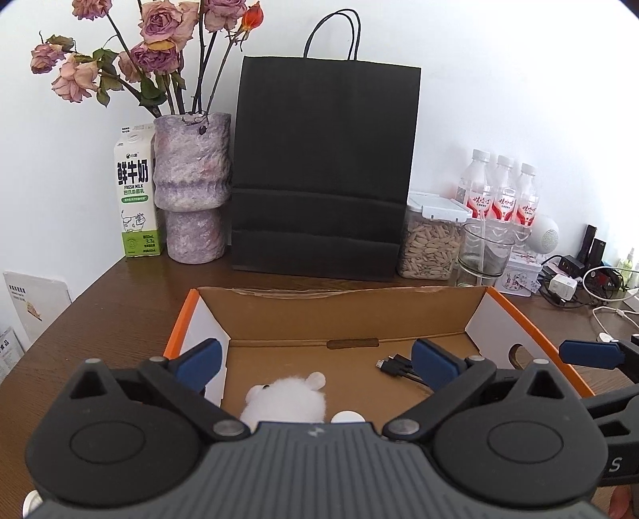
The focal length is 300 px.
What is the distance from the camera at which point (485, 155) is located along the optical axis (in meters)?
0.44

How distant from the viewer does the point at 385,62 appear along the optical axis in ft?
1.36

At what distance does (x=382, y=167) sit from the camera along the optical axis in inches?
15.33

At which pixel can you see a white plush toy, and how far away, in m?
(287, 399), 0.190 m

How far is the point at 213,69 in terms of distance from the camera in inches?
16.30

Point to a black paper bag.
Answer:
(323, 171)

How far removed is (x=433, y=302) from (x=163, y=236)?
45.6 centimetres

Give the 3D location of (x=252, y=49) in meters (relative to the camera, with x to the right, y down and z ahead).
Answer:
(-0.111, -0.373, 0.403)

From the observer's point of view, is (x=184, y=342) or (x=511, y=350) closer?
(x=184, y=342)

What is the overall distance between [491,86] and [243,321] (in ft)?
1.90

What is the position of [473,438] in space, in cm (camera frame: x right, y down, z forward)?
(3.4, 3.7, 5.0)

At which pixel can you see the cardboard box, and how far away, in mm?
[351, 315], 304 mm

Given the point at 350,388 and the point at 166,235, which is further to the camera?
the point at 166,235

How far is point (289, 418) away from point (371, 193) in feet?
1.06

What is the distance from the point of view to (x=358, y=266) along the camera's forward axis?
1.487 feet

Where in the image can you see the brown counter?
(120,303)

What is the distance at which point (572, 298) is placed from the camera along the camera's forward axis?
0.44m

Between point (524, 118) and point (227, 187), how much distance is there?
23.03 inches

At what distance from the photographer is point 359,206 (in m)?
0.42

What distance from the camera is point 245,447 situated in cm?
5.2
